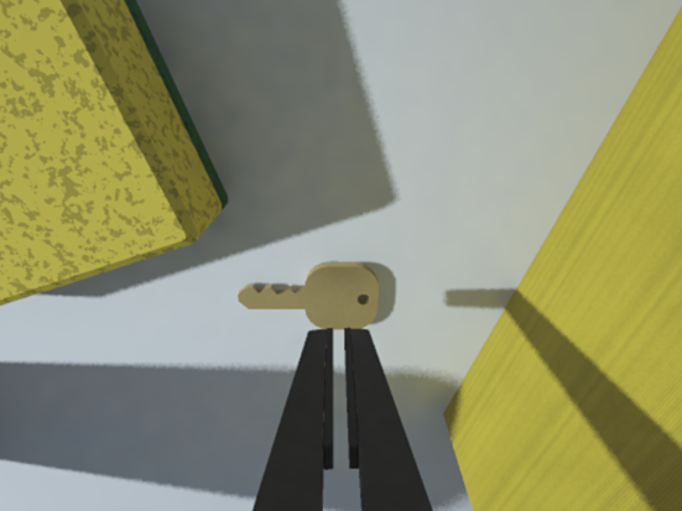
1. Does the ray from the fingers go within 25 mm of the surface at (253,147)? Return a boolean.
False
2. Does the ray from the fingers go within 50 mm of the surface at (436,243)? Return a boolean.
True
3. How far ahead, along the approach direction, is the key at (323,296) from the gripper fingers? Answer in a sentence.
Looking down the gripper's axis, the fingertips are behind the key at (323,296) by 2.0 cm.
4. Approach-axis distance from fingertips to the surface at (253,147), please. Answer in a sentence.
Ignoring sideways offset, the surface at (253,147) is ahead of the fingertips along the gripper's axis by 2.2 cm.
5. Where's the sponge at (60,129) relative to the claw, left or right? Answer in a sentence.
For alignment with the sponge at (60,129), the direction of travel is left.
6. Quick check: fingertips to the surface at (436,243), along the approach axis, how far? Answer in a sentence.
The remaining forward travel before the fingers are even with the surface at (436,243) is 2.2 cm.
